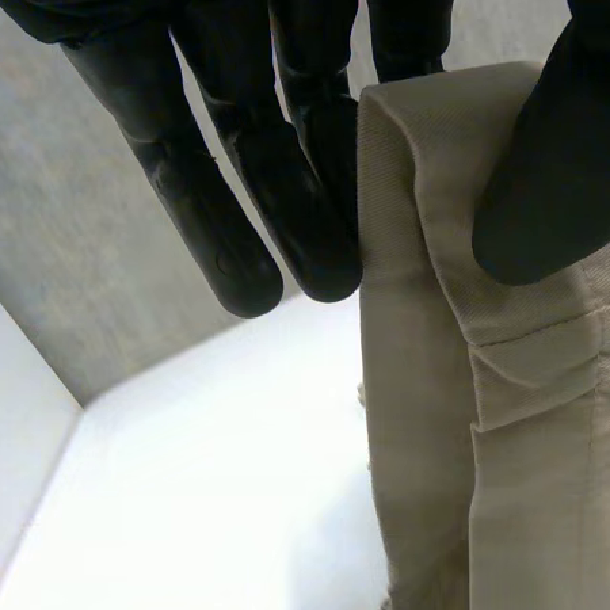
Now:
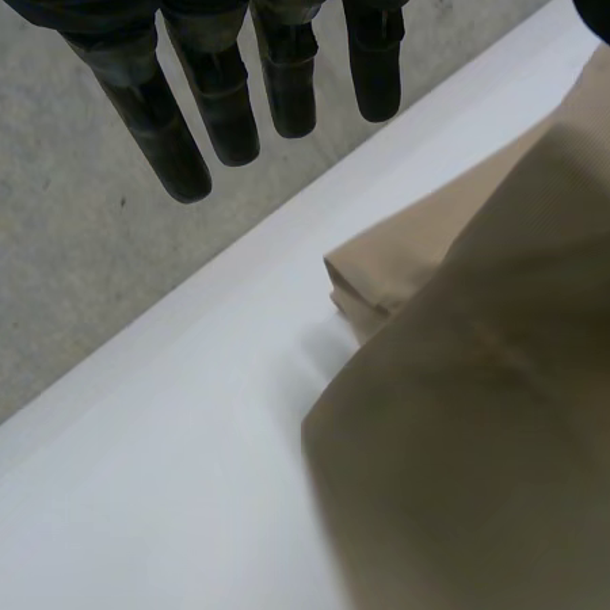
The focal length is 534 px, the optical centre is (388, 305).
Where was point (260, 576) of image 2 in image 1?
[361, 459]
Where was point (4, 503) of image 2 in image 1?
[188, 411]
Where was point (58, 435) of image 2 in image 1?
[217, 379]
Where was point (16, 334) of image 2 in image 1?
[184, 305]
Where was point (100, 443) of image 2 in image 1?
[254, 389]
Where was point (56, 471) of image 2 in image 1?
[223, 399]
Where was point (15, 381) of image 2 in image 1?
[175, 336]
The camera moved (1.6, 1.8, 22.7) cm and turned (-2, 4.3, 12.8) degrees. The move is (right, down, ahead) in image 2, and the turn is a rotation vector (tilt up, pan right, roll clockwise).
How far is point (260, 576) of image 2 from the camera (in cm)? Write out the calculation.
In image 1: (361, 459)
Lens distortion: small
Without the rotation = (361, 459) rotated by (2, -4.3, -12.8) degrees = (354, 446)
Parallax in y = 446 − 576 = -130 px
Pixels from centre = 446 − 305 = 141 px
Depth = (focal length × move down − pixels from centre × move ahead) ÷ parallax = (534 × 1.8 − 141 × 22.7) ÷ (-130) = (961.2 − 3200.7) ÷ (-130) = -2239.5 ÷ (-130) = 17.2 cm
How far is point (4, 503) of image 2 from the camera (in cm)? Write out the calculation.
In image 1: (188, 411)
Lens distortion: small
Without the rotation = (188, 411) rotated by (2, -4.3, -12.8) degrees = (170, 442)
Parallax in x = 170 − 4 = 166 px
Pixels from centre = 170 − 388 = -218 px
Depth = (focal length × move right − pixels from centre × move ahead) ÷ parallax = (534 × 1.6 − (-218) × 22.7) ÷ 166 = (854.4 − (-4948.6)) ÷ 166 = 5803 ÷ 166 = 35.0 cm
